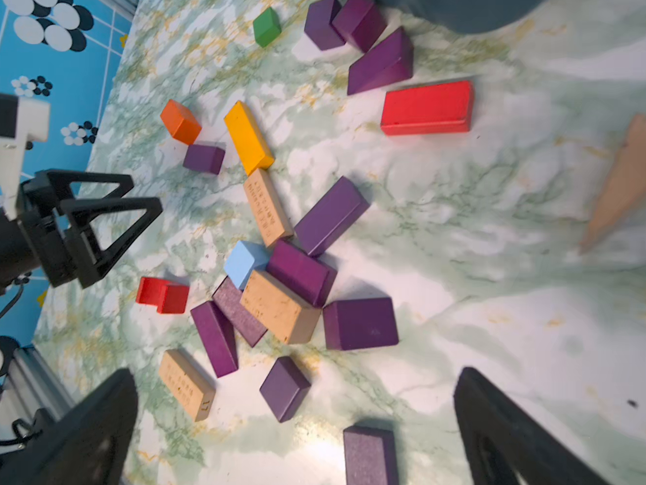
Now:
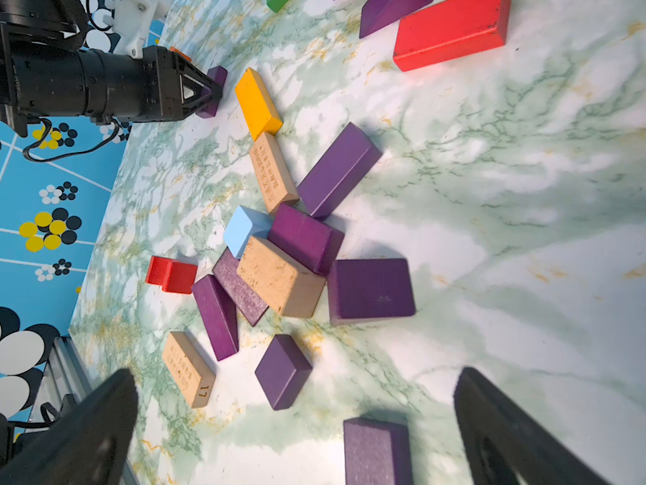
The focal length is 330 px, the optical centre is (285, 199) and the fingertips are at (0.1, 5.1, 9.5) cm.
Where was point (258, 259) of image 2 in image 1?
[262, 292]
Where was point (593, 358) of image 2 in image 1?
[525, 381]
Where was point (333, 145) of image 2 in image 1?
[328, 194]
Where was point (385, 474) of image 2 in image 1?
[378, 470]
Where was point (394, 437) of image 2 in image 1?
[385, 441]
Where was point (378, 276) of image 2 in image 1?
[369, 313]
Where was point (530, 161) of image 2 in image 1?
[486, 230]
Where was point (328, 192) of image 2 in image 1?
[324, 236]
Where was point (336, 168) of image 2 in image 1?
[331, 215]
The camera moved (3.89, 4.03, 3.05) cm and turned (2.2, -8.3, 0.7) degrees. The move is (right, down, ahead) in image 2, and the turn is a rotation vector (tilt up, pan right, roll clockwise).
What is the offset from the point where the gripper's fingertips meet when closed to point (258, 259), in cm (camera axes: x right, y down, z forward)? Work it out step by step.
In image 1: (262, 292)
Lens distortion: small
With the camera's turn undone = (262, 292) rotated by (-2.2, 8.3, -0.7) degrees = (311, 306)
Disparity in x = 311 - 258 = 53 px
Pixels from centre = 311 - 285 = 26 px
Depth = (focal length * move right - pixels from centre * move ahead) / disparity = (330 * 3.89 - 26 * 3.05) / 53 = (1283.7 - 79.3) / 53 = 1204.4 / 53 = 22.7 cm
Right of the camera ~ -1.9 cm
Down from the camera ~ 3.8 cm
From the fingertips = (right, down, depth) - fingertips = (-1.9, 3.8, 22.7) - (0.1, 5.1, 9.5) = (-2.0, -1.3, 13.2) cm
Would the fingertips close on that exact spot? no
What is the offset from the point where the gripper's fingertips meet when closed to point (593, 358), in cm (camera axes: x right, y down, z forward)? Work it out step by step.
In image 1: (525, 381)
Lens distortion: small, but non-square pixels can throw off triangulation
Depth by eye ~ 12.2 cm
Right of the camera ~ 11.4 cm
Down from the camera ~ 5.5 cm
From the fingertips = (right, down, depth) - fingertips = (11.4, 5.5, 12.2) - (0.1, 5.1, 9.5) = (11.3, 0.4, 2.7) cm
Would the fingertips close on that exact spot? no
